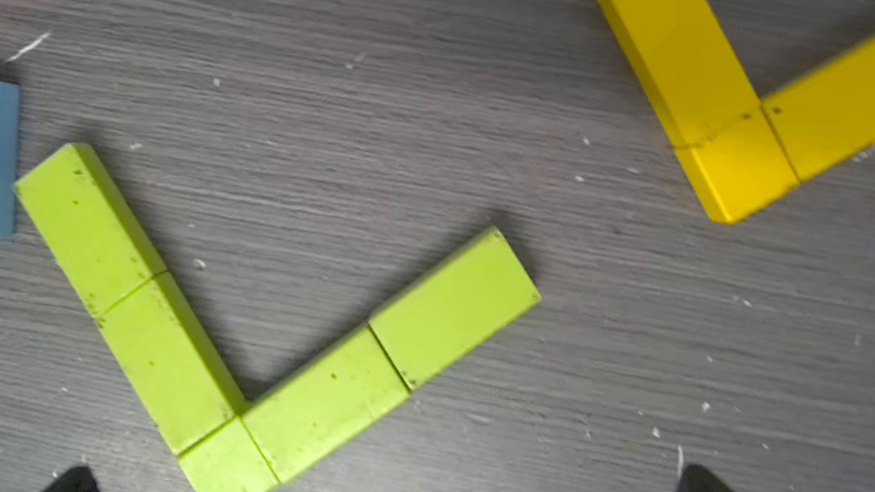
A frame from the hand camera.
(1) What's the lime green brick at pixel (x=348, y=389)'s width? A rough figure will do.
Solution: 3 centimetres
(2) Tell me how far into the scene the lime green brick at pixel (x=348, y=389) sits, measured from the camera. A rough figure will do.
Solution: 22 centimetres
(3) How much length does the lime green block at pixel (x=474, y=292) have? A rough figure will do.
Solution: 6 centimetres
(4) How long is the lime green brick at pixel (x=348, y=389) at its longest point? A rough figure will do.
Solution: 6 centimetres
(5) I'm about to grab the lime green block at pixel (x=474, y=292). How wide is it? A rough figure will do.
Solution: 3 centimetres
